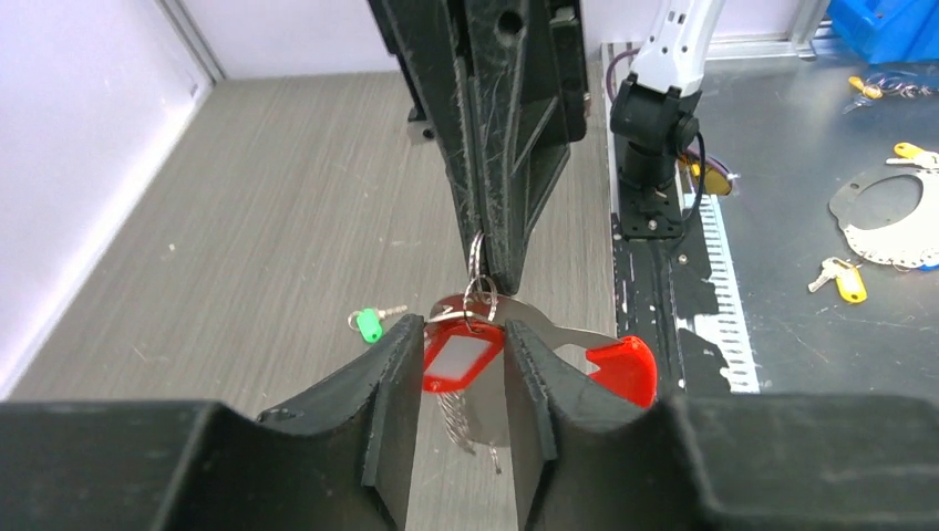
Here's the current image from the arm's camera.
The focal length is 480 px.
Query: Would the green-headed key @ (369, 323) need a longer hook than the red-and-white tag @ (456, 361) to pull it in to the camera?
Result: yes
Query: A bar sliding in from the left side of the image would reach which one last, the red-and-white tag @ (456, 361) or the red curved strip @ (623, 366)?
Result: the red curved strip
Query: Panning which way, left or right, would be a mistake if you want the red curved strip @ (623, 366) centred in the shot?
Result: left
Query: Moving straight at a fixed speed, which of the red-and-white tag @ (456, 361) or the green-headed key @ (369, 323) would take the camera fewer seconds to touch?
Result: the red-and-white tag
